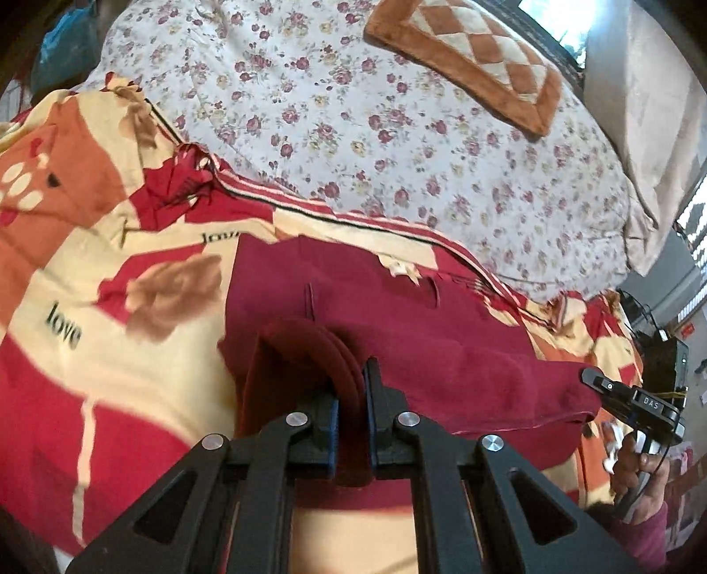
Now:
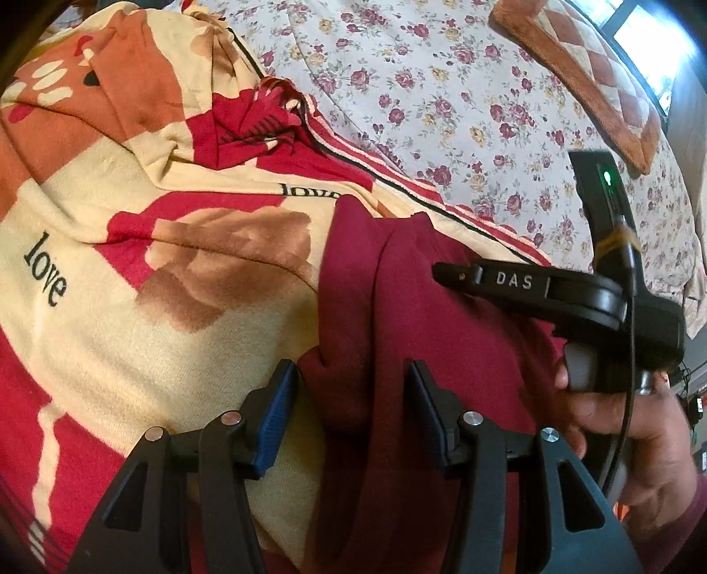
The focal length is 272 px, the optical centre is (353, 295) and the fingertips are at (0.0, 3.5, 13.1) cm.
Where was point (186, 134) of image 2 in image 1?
[131, 209]
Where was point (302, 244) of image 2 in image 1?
[216, 278]
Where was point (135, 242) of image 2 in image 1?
[116, 297]
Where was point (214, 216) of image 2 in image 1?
[161, 269]
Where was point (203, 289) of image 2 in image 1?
[163, 317]
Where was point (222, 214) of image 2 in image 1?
[166, 267]
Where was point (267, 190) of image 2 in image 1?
[193, 241]
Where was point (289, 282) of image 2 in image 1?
[209, 303]
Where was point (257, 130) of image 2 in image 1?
[181, 192]
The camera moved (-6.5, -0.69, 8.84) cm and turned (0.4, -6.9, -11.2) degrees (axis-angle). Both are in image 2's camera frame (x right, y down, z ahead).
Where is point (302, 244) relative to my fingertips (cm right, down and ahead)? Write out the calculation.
Match in image 1: (216, 278)
Lens distortion: too large to triangulate
Depth by eye ≈ 16.1 cm
Right of the camera = (x - centre x) × depth / focal length = (302 - 353) × 16.1 / 272 = -3.0 cm
Down from the camera = (y - centre y) × depth / focal length = (244 - 295) × 16.1 / 272 = -3.0 cm
Offset = (right, down, depth) - fingertips = (-3.0, -3.0, 16.1) - (0.0, 3.5, 13.1) = (-3.0, -6.5, 3.0) cm
Is that point where the fingertips would close? no
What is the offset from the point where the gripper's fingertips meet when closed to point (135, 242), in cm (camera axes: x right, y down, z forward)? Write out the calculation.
Match in image 1: (116, 297)
Lens distortion: too large to triangulate
Depth by eye ≈ 11.9 cm
Right of the camera ≈ -12.8 cm
Down from the camera ≈ -3.1 cm
Offset = (right, down, depth) - fingertips = (-12.8, -3.1, 11.9) - (0.0, 3.5, 13.1) = (-12.8, -6.6, -1.2) cm
Is that point where the fingertips would close? no
